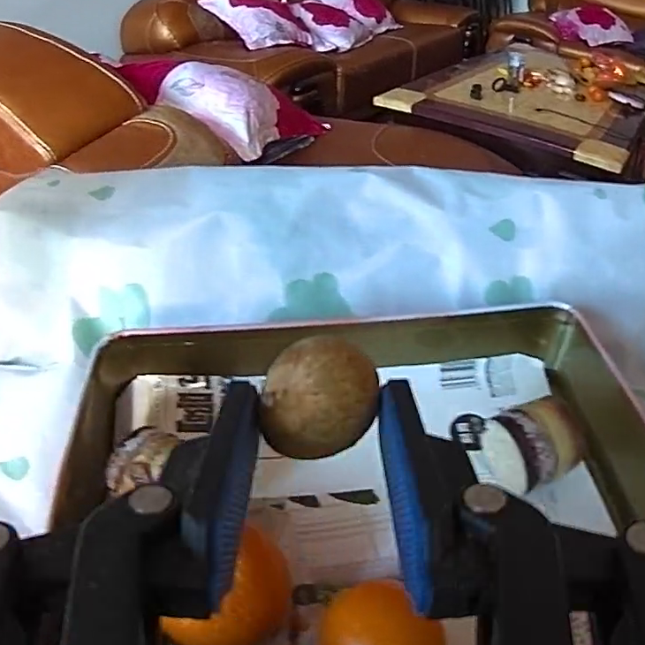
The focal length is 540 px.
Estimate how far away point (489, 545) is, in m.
0.070
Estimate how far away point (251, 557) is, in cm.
13.9
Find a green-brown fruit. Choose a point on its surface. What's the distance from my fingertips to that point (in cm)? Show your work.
Where the fingertips would meet: pixel (316, 401), depth ≈ 13.1 cm
Green-brown fruit: pixel (321, 383), depth ≈ 11.2 cm
Ahead = object depth − fingertip depth = 11.2 − 13.1 = -1.9 cm
Right of the fingertips ≈ 0.1 cm
Down from the fingertips ≈ -0.9 cm
Total distance = √(ahead² + right² + down²) = √((-1.9)² + 0.1² + (-0.9)²) = 2.1 cm
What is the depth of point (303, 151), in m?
1.413
